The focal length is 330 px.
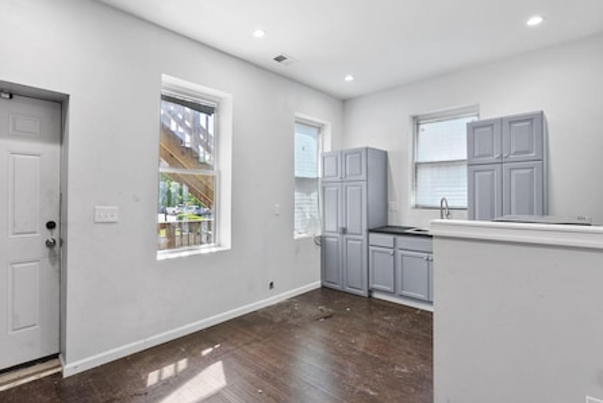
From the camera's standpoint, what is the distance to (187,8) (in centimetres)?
260

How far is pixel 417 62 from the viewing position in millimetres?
3874

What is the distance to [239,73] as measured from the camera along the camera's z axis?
3.54m

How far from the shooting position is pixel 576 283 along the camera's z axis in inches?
52.8

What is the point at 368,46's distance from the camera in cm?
343

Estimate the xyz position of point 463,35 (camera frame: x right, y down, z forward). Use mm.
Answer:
(1540, -1600, 3268)

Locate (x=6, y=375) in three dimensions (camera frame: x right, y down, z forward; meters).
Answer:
(-2.12, 1.24, 2.19)

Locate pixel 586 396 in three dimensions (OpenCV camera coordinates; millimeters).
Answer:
(1070, 741, 1331)

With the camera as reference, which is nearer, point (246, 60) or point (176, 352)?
point (176, 352)

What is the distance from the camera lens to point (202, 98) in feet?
10.9

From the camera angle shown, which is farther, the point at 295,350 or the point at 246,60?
the point at 246,60

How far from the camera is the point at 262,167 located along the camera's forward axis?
12.4ft

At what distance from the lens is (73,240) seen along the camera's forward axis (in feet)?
7.59

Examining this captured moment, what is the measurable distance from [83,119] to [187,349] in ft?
6.67

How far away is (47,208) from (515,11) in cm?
412

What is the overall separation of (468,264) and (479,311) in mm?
215

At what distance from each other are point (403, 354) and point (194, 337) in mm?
1843

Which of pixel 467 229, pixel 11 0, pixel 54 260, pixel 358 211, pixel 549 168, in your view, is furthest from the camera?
pixel 358 211

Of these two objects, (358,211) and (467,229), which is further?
(358,211)

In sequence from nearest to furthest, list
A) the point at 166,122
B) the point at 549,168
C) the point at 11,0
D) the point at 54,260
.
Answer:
1. the point at 11,0
2. the point at 54,260
3. the point at 166,122
4. the point at 549,168

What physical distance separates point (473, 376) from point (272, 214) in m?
2.70

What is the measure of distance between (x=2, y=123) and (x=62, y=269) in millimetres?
1137

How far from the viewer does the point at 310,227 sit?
187 inches
